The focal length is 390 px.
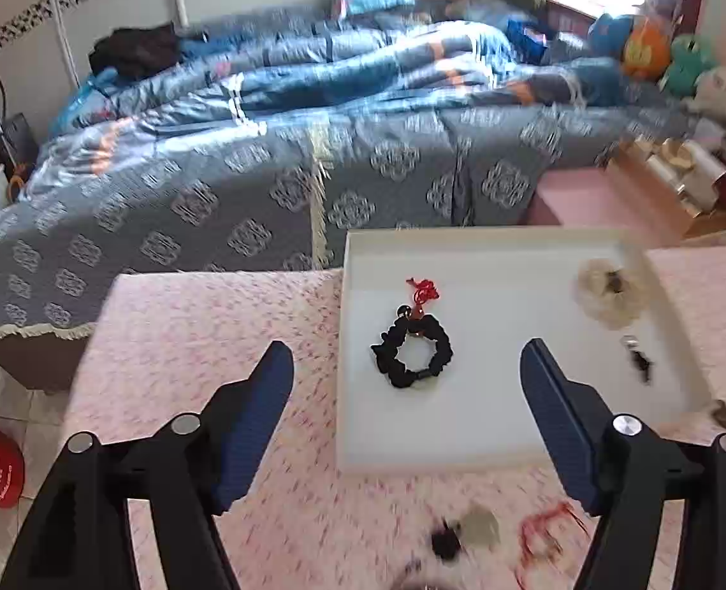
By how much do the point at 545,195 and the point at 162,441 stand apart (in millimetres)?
670

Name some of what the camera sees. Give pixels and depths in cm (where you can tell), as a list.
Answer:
- red cord [545,533]
- small dark earring [638,358]: 30.9 cm
- white tray [354,352]: 34.9 cm
- cream scrunchie [609,288]: 34.7 cm
- blue quilt [278,148]: 64.2 cm
- red tassel [424,292]: 37.4 cm

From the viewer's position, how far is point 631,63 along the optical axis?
2.907 feet

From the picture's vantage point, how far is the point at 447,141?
629 millimetres

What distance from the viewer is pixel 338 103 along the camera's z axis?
1.06m

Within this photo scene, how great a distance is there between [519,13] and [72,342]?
7.219ft

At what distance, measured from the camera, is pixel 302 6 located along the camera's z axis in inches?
68.90

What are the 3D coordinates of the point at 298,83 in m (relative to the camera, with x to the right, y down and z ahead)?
(-0.211, -0.636, 1.068)

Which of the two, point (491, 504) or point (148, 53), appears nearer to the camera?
point (491, 504)

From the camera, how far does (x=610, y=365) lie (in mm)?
313

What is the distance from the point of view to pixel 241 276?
420mm

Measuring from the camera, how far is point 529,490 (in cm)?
25.8

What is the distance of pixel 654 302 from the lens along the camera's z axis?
33.5cm

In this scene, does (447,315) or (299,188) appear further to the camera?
(299,188)

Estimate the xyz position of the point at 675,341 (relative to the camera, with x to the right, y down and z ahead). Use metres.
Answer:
(0.305, 0.057, 0.299)

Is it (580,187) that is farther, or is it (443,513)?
(580,187)

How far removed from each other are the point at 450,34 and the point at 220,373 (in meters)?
1.22

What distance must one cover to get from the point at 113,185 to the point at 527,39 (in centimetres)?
161.3
